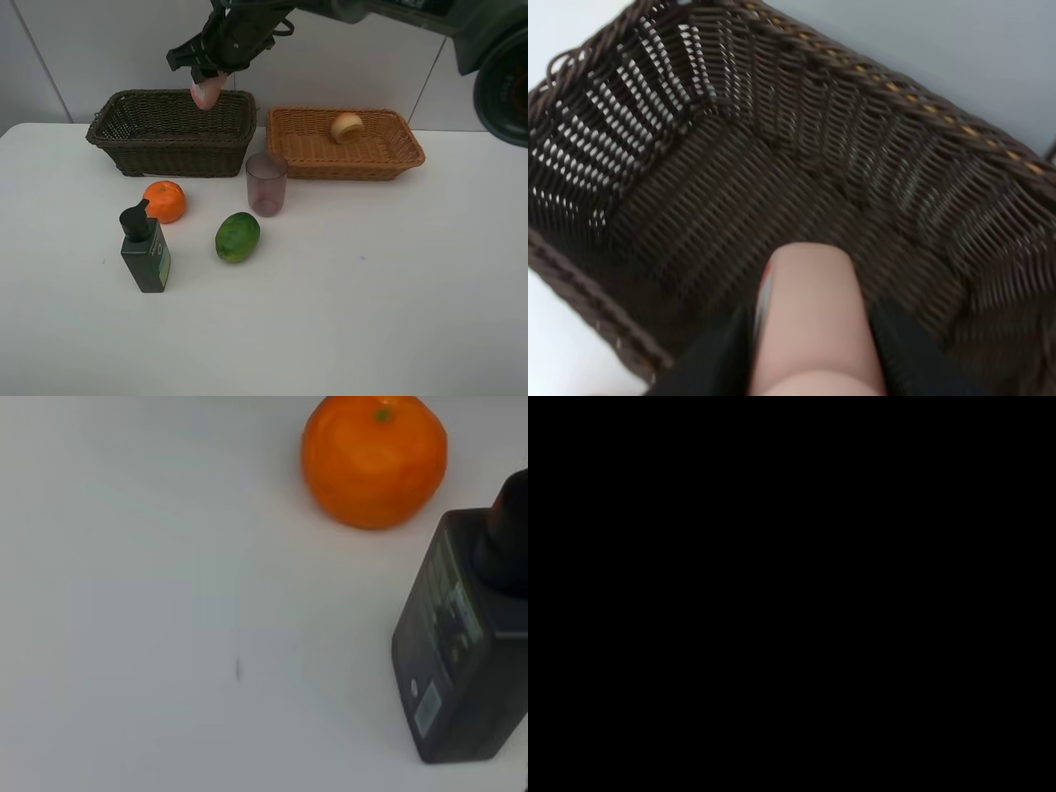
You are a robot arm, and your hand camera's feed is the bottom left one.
- Checking alignment with the tangerine at x=373, y=455: does the arm go left or right?
- right
- What is the projected distance from the fingertips to the tangerine at x=373, y=455 along the approach direction?
- 28.3 centimeters
